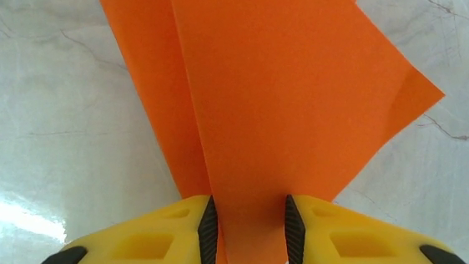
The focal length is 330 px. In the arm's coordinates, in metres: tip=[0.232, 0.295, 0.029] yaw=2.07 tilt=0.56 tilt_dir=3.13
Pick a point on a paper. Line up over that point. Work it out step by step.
Paper: at (262, 62)
Spot straight below the gripper: (249, 209)
Offset right in the picture ≈ 0.002 m
Offset up in the picture ≈ 0.042 m
Picture right, in the arm's axes = (cos(yaw), sin(yaw)) = (cos(2.07), sin(2.07)) = (-0.479, 0.878)
Picture up, in the arm's axes = (-sin(yaw), cos(yaw)) = (-0.878, -0.479)
Move = offset right × picture right + offset up × picture up = 0.002 × (-0.479, 0.878) + 0.042 × (-0.878, -0.479) = (-0.038, -0.018) m
Goal = tip + move = (0.232, 0.295) + (-0.038, -0.018) = (0.194, 0.277) m
Length of the move = √((-0.038)² + (-0.018)²) = 0.042 m
Lined up before moving (within 0.02 m)? 0.042 ≥ 0.02, so no
